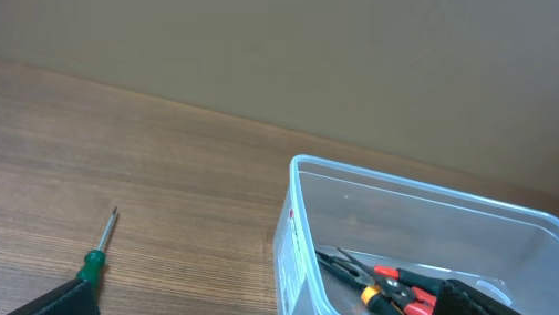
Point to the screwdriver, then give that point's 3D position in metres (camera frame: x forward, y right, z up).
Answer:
[95,253], at (0.274, -0.144, -0.075)

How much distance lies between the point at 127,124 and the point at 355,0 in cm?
37.5

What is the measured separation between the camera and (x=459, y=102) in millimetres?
635

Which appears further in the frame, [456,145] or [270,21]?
[456,145]

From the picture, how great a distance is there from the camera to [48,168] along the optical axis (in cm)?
36.1

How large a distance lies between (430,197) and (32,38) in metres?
0.596

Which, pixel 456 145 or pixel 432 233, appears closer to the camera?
pixel 432 233

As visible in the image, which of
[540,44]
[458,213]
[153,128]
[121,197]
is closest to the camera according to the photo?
[121,197]

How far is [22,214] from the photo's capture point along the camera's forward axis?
0.984ft

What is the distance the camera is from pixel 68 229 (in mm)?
302

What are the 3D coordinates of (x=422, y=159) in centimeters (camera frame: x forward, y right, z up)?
(68.9, 27.1, -0.4)

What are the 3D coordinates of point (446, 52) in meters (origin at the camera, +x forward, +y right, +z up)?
(0.590, 0.269, 0.168)

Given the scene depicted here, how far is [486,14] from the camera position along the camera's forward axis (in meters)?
0.564

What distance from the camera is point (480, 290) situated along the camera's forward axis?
40.9 centimetres

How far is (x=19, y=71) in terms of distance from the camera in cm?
52.1

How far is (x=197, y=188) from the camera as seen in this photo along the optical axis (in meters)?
0.409

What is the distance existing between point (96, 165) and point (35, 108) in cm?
14.6

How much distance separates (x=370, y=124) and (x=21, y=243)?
536 millimetres
